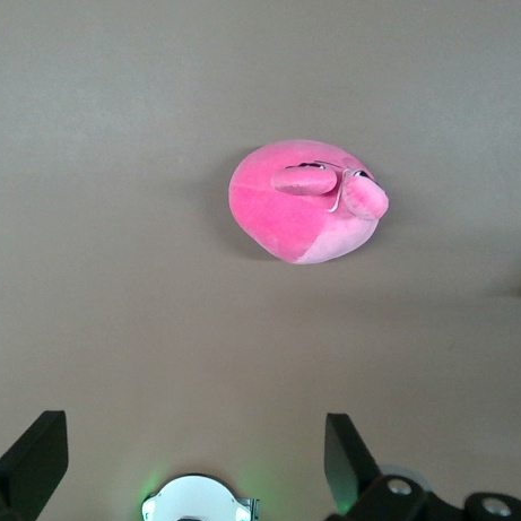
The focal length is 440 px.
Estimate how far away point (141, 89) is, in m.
0.585
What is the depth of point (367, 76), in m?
0.560
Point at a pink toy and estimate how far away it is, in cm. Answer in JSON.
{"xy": [304, 198], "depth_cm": 46.1}
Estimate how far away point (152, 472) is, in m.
0.722
